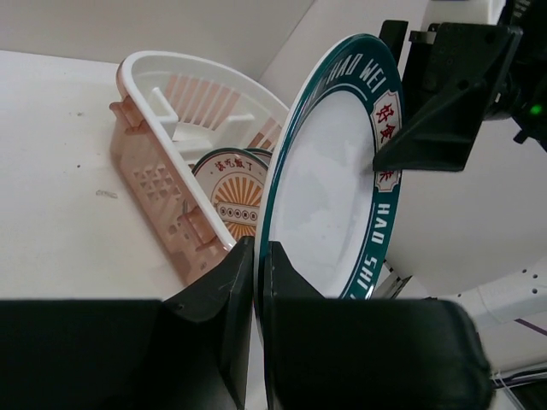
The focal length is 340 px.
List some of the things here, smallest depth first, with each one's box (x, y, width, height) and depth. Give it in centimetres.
- orange patterned plate: [192, 148, 76, 92]; 46.9 cm
- pink plastic basket: [110, 52, 178, 233]; 61.5 cm

